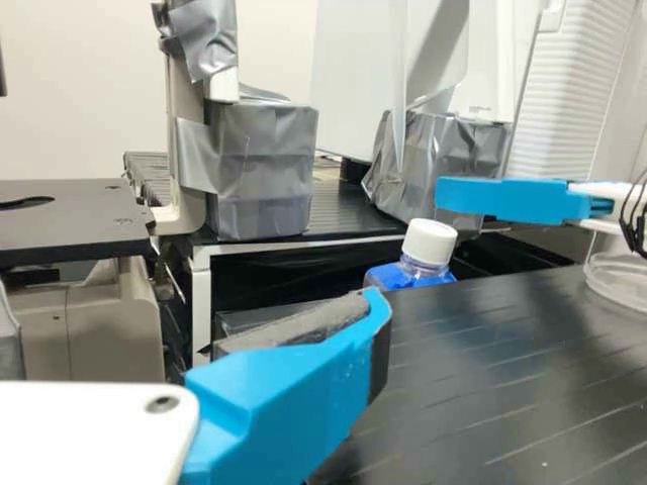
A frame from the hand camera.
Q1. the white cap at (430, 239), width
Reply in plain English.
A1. roughly 4 cm

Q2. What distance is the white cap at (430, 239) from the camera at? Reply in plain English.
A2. Maybe 34 cm.

